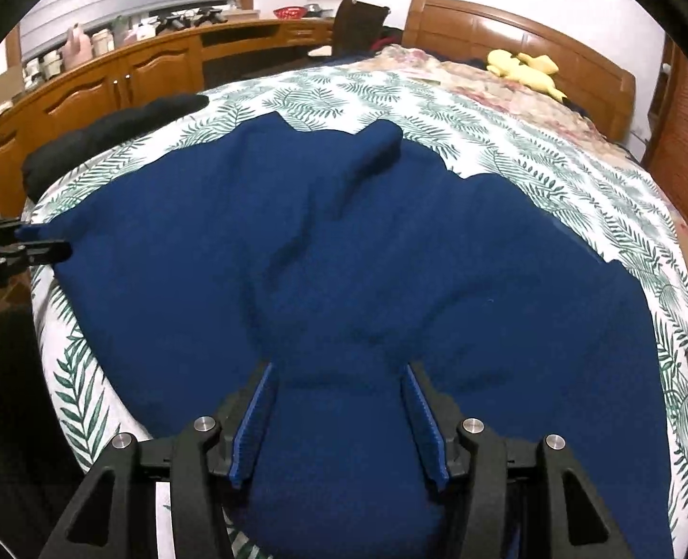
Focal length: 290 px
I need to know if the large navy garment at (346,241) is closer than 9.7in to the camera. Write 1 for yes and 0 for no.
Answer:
1
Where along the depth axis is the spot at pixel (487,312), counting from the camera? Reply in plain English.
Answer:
I'd estimate 6.2in.
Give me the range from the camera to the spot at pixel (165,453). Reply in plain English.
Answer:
It's 2.4in away.
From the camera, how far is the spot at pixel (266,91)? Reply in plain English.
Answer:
Around 21.8in.
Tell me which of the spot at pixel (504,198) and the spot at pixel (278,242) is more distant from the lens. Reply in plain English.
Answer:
The spot at pixel (504,198), it's more distant.
